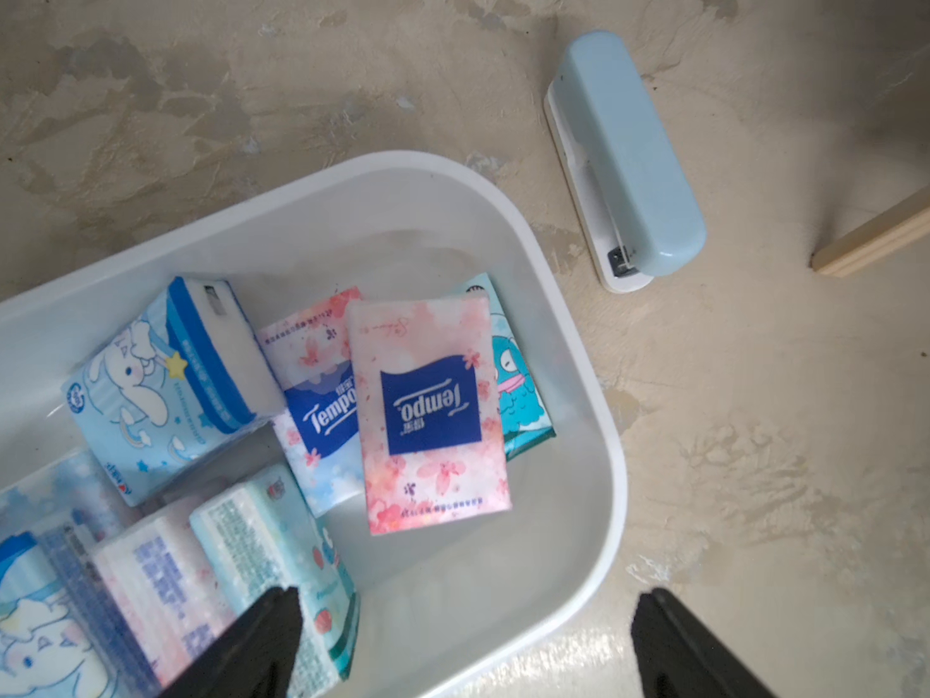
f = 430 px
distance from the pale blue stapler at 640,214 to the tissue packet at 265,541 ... 7.1in.
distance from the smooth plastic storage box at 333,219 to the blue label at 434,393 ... 2.8in.
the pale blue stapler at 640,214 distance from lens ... 6.8in.
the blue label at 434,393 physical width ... 1.3in.
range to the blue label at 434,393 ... 5.9in.
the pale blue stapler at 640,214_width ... 1.9in.
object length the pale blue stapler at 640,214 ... 3.9in.
